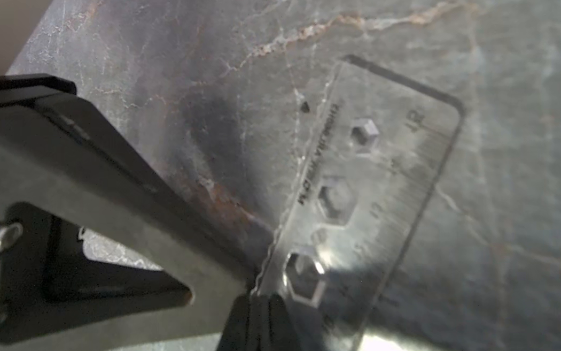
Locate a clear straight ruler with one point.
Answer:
(367, 191)

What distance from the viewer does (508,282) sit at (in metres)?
0.072

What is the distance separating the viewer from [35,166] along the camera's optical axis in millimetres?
76

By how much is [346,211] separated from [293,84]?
36 mm

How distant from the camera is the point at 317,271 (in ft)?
0.328

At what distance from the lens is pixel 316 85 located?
9.6 centimetres

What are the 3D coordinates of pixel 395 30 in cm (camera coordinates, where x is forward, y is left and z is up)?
(8.1, -2.6, 3.1)

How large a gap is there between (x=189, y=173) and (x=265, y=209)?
0.041 m

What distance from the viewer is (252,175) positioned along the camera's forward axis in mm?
115

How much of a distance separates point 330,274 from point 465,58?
0.187 ft

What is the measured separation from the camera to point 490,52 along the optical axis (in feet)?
0.229

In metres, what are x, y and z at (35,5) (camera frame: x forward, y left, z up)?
(0.093, 0.071, 0.046)

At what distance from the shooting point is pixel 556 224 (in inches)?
2.62

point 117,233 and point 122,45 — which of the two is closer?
point 117,233

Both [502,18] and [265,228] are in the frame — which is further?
[265,228]

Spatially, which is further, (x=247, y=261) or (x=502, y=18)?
(x=247, y=261)

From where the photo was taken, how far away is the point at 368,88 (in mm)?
87

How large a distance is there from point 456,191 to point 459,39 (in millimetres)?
29
